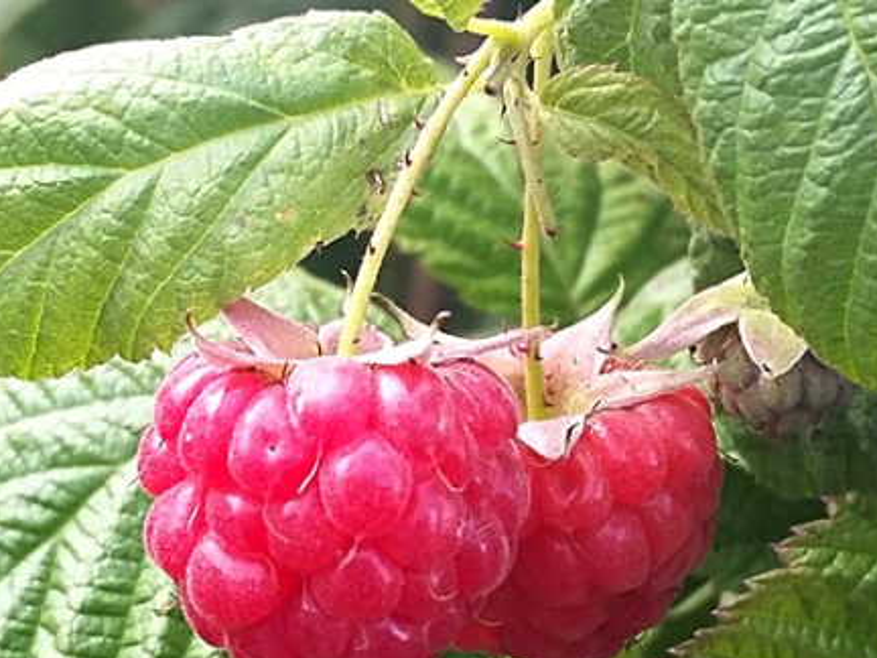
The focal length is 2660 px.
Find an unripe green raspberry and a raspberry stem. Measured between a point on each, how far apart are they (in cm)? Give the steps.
Unripe green raspberry: at (772, 390), depth ≈ 16.3 cm
Raspberry stem: at (532, 222), depth ≈ 16.5 cm
Gap across the image ≈ 1.8 cm
Depth gap = 16.5 - 16.3 = 0.2 cm
Total distance = sqrt(gap across the image^2 + depth gap^2) = sqrt(1.8^2 + 0.2^2) = 1.8 cm
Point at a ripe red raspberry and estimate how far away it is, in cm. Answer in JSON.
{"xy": [333, 510], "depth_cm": 14.8}
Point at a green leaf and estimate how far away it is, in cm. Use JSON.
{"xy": [151, 183], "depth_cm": 16.0}
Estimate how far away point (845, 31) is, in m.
0.148
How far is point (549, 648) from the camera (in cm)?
16.4
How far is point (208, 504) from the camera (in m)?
0.152
